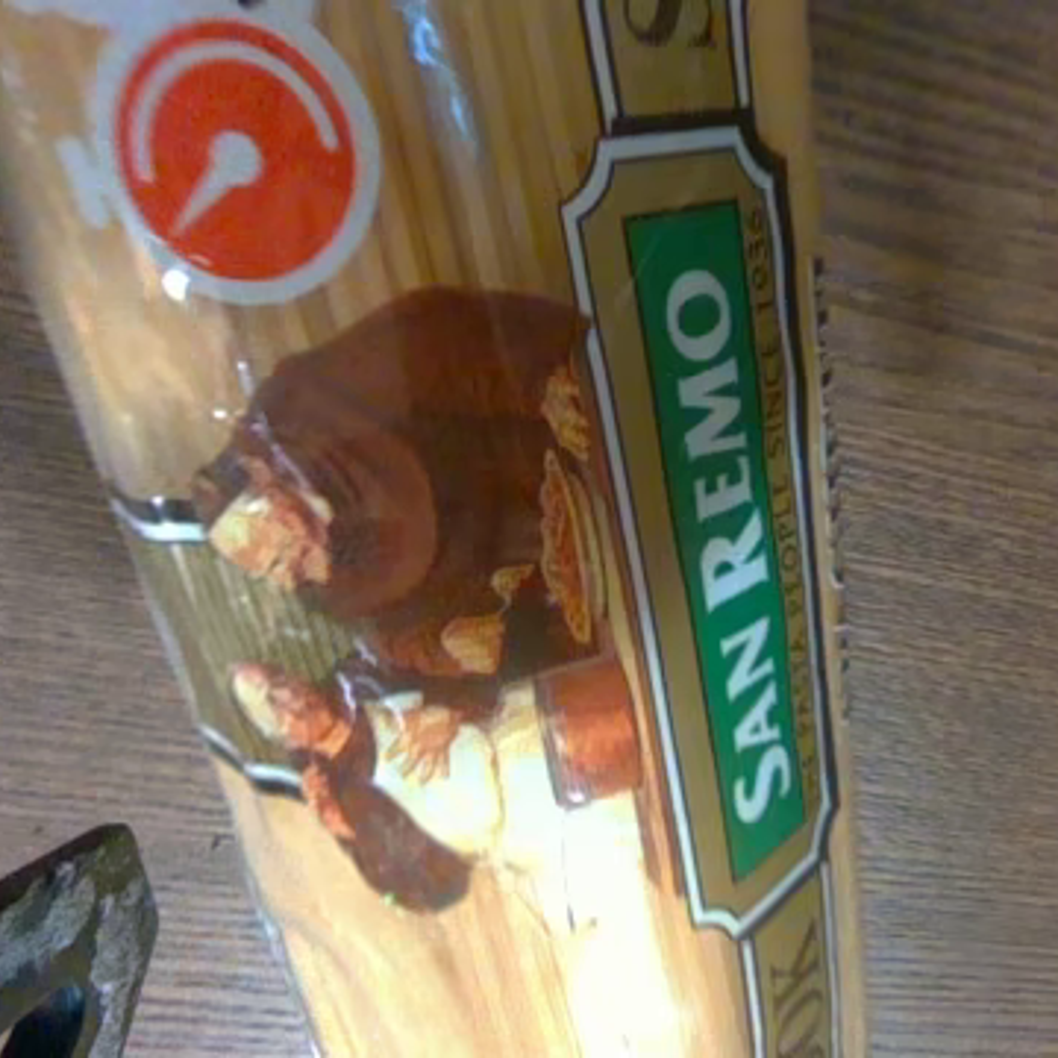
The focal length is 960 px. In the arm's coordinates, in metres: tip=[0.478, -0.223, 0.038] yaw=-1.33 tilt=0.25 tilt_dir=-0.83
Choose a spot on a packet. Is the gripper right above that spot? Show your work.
Packet: at (415, 224)
Going straight down, the gripper lands at: (650, 875)
Gap right in the picture ≈ -0.019 m
Gap up in the picture ≈ 0.062 m
Picture right, in the arm's axes = (cos(yaw), sin(yaw)) = (cos(-1.33), sin(-1.33)) = (0.238, -0.971)
Picture up, in the arm's axes = (-sin(yaw), cos(yaw)) = (0.971, 0.238)
Move = gap right × picture right + gap up × picture up = -0.019 × (0.238, -0.971) + 0.062 × (0.971, 0.238) = (0.056, 0.033) m
Target = tip + move = (0.478, -0.223) + (0.056, 0.033) = (0.534, -0.190) m
Distance to move = √(0.056² + 0.033²) = 0.065 m
Lined up (within 0.02 m)? 0.065 ≥ 0.02, so no
